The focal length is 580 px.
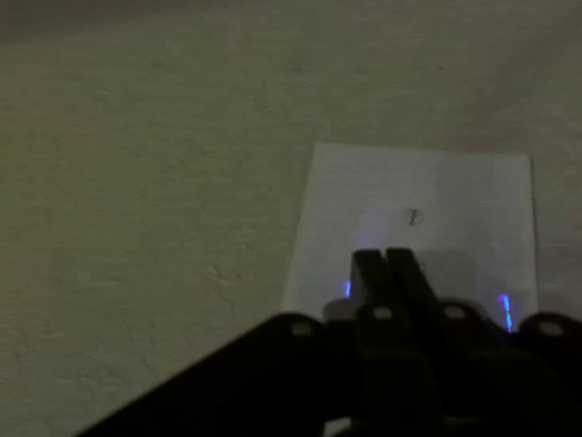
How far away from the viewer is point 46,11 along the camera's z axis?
294mm

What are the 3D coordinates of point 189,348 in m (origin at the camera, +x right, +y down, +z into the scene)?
(-0.034, 0.044, 0.191)

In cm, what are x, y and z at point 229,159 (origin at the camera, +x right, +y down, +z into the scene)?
(-2.5, -2.4, 23.4)

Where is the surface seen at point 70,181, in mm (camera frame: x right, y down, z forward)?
(-90, -15, 237)

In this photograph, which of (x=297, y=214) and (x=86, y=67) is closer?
(x=297, y=214)

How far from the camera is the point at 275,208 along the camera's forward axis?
0.22 meters

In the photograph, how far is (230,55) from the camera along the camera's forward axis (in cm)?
26.3

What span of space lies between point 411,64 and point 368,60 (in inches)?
0.72

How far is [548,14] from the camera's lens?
25.1cm

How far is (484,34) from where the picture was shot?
0.25m

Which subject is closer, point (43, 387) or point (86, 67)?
point (43, 387)

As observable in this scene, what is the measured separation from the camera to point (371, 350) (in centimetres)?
10.7

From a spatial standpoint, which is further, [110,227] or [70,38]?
[70,38]

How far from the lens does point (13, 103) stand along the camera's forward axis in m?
0.26

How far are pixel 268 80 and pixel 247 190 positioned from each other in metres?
0.06

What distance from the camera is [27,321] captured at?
0.20 metres

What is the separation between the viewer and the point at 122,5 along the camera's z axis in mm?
289

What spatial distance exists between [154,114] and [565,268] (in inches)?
6.76

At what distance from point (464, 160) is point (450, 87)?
0.04m

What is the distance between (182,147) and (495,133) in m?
0.12

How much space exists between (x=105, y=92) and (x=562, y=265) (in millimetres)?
200
